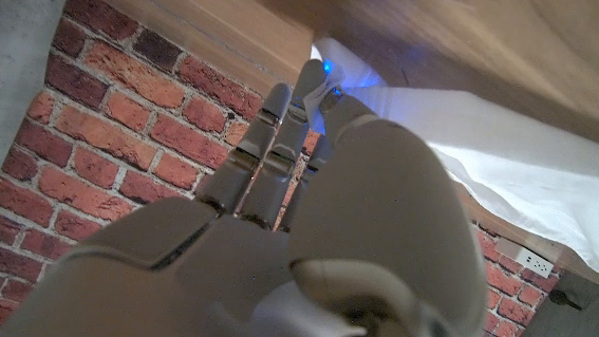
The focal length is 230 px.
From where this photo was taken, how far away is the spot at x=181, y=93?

About 21.5 inches from the camera.

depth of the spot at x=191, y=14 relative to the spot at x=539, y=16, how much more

7.6 inches.

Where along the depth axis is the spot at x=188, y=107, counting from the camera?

Depth: 21.8 inches.

